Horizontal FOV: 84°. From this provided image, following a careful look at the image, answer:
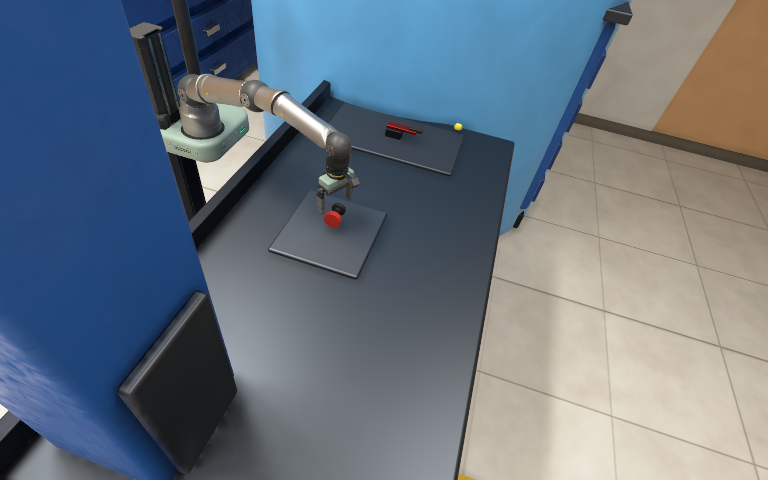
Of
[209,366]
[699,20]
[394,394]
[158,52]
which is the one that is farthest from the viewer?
[699,20]

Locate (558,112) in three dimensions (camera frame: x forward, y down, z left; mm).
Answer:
(2197, -657, -900)

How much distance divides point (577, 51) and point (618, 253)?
148.9cm

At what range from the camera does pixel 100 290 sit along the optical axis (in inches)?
20.99

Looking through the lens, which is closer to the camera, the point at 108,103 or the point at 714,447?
the point at 108,103

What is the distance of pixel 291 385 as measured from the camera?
1054mm

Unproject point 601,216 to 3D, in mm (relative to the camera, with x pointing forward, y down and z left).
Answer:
(3099, -171, -1582)

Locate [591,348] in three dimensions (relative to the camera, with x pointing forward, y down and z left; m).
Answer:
(2.305, 0.587, -1.122)

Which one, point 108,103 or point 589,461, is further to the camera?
point 589,461

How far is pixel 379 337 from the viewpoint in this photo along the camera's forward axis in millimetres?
1176

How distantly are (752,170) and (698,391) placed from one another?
269.7 cm

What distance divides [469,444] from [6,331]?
182.6 centimetres

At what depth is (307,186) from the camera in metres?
1.577

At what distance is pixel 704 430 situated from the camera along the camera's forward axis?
2.056m

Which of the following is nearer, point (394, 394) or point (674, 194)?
point (394, 394)

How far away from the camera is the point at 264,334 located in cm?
114.2

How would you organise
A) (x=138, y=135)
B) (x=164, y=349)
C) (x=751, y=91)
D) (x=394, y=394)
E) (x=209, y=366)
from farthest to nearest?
(x=751, y=91) > (x=394, y=394) > (x=209, y=366) > (x=164, y=349) > (x=138, y=135)

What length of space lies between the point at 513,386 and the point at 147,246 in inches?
75.81

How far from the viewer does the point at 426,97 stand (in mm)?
1906

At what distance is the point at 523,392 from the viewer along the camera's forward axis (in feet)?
6.835

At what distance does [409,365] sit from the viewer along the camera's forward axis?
1128mm

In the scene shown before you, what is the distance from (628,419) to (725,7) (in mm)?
3096

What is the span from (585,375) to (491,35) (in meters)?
1.700
